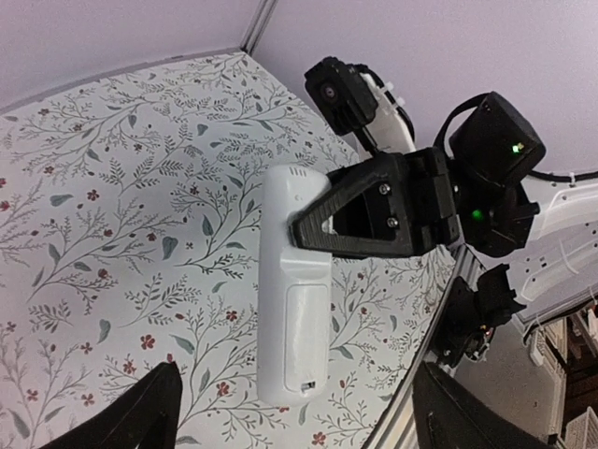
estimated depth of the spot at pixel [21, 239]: 27.9 centimeters
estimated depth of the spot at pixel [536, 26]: 38.3 centimeters
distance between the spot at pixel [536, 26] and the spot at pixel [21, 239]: 84.3 centimeters
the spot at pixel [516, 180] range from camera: 21.6 centimeters
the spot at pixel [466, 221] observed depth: 27.0 centimeters
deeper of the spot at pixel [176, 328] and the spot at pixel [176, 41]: The spot at pixel [176, 41]
